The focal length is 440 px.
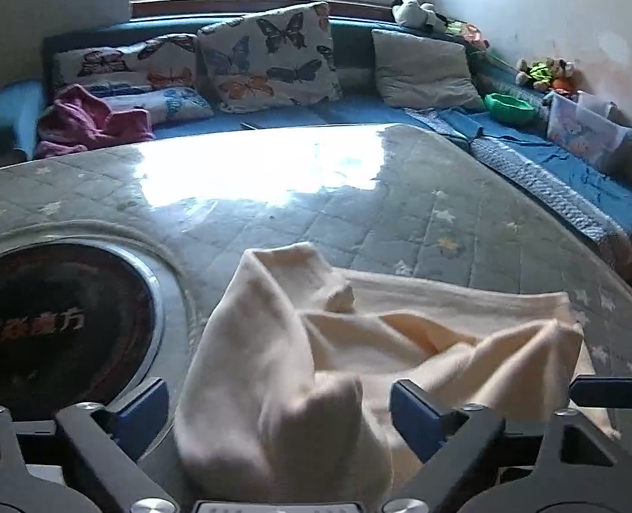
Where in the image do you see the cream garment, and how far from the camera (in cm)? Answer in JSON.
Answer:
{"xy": [325, 354], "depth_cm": 28.9}

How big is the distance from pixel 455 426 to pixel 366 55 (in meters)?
2.232

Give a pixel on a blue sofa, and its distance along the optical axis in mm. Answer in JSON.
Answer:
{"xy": [3, 120], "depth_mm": 1009}

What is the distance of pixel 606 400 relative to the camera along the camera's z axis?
197 mm

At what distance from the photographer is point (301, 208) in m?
0.468

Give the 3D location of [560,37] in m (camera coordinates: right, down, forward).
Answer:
(1.366, -1.219, 1.900)

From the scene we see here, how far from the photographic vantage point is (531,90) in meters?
2.024

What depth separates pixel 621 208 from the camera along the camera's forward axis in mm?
1393

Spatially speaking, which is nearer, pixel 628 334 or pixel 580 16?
pixel 628 334

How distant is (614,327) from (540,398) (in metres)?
0.226

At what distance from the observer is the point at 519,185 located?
5.158ft

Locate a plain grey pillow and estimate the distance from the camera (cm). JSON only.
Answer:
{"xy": [424, 67], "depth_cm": 207.9}

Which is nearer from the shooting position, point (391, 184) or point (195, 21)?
point (391, 184)

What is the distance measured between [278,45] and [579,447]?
6.426 feet

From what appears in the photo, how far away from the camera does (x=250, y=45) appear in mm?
1717

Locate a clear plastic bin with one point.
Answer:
[580,129]

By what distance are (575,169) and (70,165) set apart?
1.838 m

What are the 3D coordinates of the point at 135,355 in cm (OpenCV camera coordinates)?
(-12.9, 7.0, 28.8)

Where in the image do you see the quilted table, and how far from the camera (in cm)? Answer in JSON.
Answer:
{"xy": [336, 215], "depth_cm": 46.2}

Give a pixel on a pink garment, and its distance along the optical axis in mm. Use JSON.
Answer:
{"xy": [84, 120], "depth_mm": 1243}

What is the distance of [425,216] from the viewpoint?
0.483 meters

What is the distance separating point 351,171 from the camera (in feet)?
1.828

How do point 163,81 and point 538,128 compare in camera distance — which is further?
point 538,128
